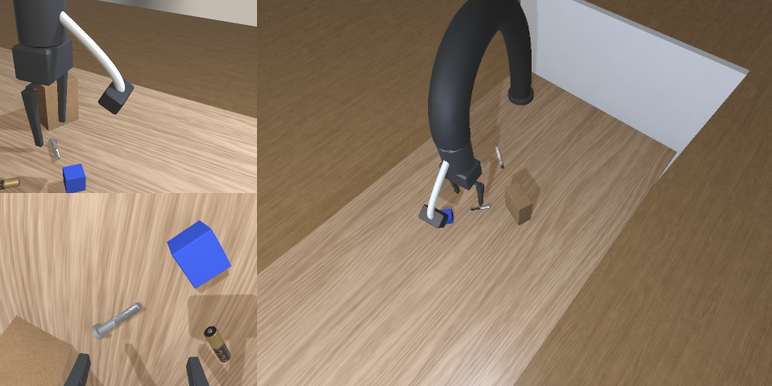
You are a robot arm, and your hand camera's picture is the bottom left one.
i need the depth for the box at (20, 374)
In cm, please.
15.0 centimetres
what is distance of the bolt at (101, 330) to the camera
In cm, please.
17.9 centimetres
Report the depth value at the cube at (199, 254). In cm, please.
11.6 centimetres
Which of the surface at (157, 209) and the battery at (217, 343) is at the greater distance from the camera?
the battery at (217, 343)
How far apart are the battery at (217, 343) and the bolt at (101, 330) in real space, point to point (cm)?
11.3 centimetres
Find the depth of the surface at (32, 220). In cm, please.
14.2 centimetres
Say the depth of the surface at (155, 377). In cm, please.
22.9 centimetres
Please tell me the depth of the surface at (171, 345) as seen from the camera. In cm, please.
19.8 centimetres
